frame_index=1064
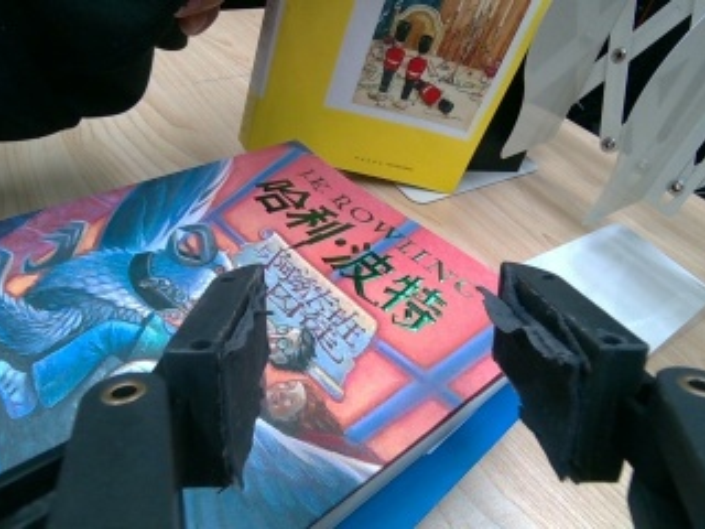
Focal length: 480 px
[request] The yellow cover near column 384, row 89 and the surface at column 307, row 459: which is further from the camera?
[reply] The yellow cover near column 384, row 89.
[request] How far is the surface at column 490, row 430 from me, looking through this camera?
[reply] 6.9 in.
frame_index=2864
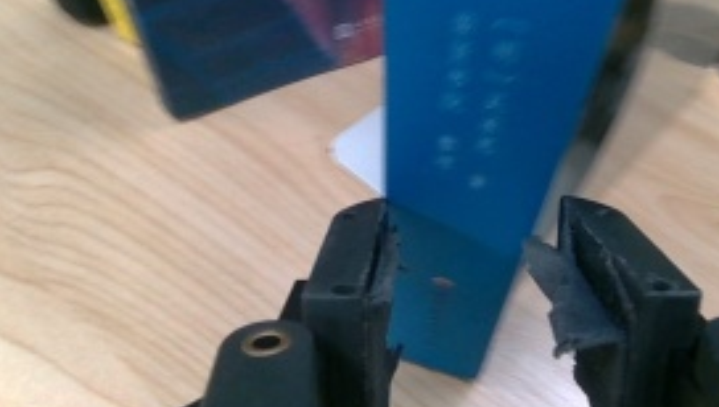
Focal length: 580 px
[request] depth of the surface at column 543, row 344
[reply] 6.3 in.
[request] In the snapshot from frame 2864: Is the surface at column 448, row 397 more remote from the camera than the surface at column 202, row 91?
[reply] No.
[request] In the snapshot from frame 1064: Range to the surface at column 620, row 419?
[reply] 2.8 in.
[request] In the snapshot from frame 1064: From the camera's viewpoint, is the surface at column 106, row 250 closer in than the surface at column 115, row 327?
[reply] No.
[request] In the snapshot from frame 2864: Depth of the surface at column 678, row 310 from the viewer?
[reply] 2.6 in.
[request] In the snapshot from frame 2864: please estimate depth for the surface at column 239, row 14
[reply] 8.0 in.
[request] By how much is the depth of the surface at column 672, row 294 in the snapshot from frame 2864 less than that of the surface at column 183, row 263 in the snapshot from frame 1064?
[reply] 4.7 in.
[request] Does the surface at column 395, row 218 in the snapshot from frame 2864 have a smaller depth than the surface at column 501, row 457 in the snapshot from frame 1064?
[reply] Yes.
